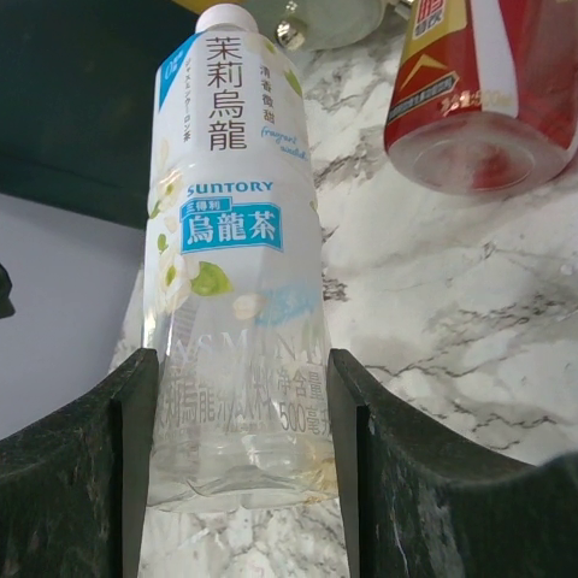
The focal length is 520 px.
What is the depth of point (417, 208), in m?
0.292
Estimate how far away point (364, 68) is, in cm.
38.1
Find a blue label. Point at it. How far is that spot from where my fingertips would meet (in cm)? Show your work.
Where the fingertips would meet: pixel (243, 357), depth ≈ 14.9 cm
Blue label: pixel (243, 225), depth ≈ 15.7 cm
Ahead = object depth − fingertip depth = 15.7 − 14.9 = 0.8 cm
Right of the fingertips ≈ 0.0 cm
Down from the fingertips ≈ -3.8 cm
Total distance = √(ahead² + right² + down²) = √(0.8² + 0.0² + (-3.8)²) = 3.9 cm
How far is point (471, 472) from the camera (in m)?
0.063
